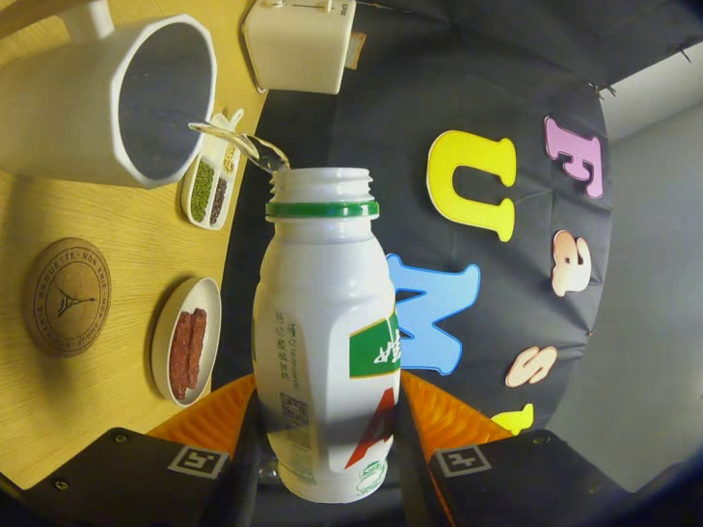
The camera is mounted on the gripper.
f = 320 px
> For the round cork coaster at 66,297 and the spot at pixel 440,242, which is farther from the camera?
the spot at pixel 440,242
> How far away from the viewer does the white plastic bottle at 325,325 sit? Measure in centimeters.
~9.1 cm
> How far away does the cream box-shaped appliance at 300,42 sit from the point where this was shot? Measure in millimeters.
~372 mm
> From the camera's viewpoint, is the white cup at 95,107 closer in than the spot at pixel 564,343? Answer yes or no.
yes
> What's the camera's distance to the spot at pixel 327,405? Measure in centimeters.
~9.5 cm
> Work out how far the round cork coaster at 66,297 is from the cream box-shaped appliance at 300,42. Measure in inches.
~19.4 in
